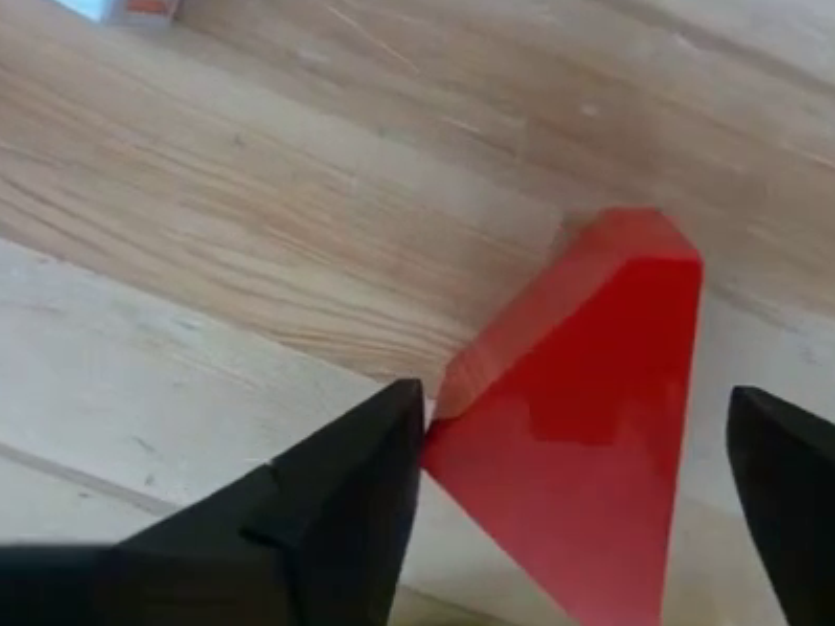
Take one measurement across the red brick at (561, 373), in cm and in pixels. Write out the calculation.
True size ≈ 6.0 cm
Opposite edges: (536, 585), (579, 227)
Size in pixels = √((579 - 536)² + (585 - 227)²) = 361 px
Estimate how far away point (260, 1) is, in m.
0.110
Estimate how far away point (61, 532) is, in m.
0.144
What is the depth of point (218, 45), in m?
0.112
